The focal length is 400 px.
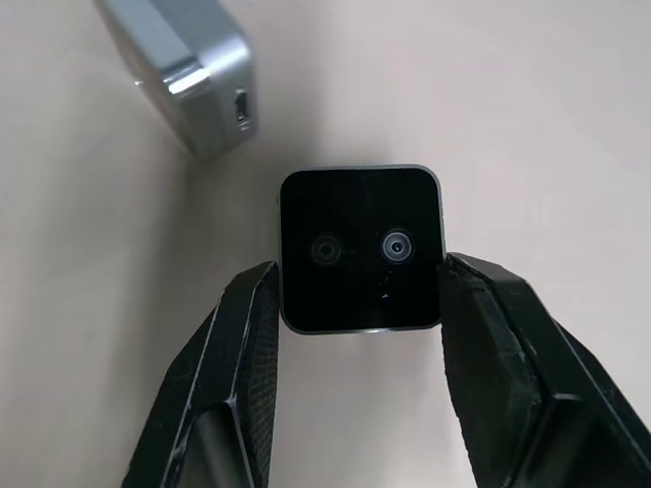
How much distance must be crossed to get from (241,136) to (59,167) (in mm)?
58

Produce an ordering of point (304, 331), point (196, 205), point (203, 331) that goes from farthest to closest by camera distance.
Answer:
point (196, 205) → point (304, 331) → point (203, 331)

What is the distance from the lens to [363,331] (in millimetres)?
98

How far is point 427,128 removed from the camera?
0.457 feet

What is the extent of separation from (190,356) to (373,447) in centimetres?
6.2

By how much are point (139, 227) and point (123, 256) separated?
0.010 m

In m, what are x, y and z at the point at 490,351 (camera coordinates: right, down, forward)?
(0.028, 0.018, 0.066)

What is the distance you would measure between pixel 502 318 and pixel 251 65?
0.087m

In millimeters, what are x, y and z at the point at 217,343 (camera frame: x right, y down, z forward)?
(-17, 17, 67)

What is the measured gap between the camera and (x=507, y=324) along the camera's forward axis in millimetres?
67

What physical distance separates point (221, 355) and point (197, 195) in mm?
74

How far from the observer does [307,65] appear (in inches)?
5.37

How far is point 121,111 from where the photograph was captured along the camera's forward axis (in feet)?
0.438

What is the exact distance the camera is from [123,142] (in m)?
0.130

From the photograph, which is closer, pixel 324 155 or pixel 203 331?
pixel 203 331

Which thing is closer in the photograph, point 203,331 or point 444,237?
point 203,331

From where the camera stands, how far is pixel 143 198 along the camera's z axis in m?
0.126

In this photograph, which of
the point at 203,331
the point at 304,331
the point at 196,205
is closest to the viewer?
the point at 203,331

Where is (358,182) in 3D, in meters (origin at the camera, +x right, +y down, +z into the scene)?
(0.010, -0.015, 0.102)

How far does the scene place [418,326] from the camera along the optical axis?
0.098 metres

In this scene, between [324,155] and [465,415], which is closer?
[465,415]

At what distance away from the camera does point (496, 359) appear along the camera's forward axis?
6.4cm
